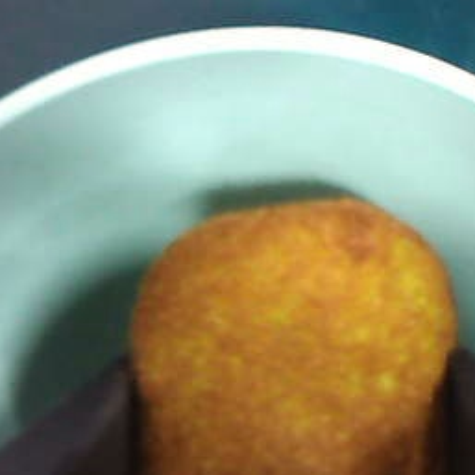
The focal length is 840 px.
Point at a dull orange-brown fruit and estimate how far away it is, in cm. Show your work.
Pixel: (294, 324)
Edge pixels: (141, 409), (442, 409)
Apparent size = 442 - 141 = 301 px
True size ≈ 4.0 cm
Depth = focal length · true size / apparent size = 840 · 4.0 / 301 = 11.2 cm
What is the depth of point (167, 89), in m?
0.123
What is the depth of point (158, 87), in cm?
12.2
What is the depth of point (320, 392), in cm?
10.6
